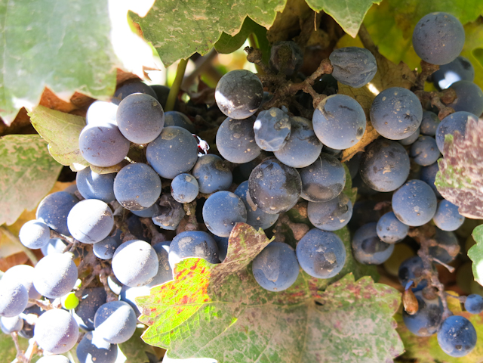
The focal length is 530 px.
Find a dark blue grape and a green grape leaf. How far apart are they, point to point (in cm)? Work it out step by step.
Dark blue grape: pixel (274, 186), depth ≈ 13.2 cm
Green grape leaf: pixel (59, 134), depth ≈ 15.1 cm
Gap in the image plane ≈ 6.2 cm
Depth gap = 15.1 - 13.2 = 1.9 cm
Distance = sqrt(gap in the image plane^2 + depth gap^2) = sqrt(6.2^2 + 1.9^2) = 6.5 cm
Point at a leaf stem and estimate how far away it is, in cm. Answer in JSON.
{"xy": [176, 85], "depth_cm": 16.8}
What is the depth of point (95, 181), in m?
0.147
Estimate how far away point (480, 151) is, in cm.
13.5
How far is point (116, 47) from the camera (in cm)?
12.5
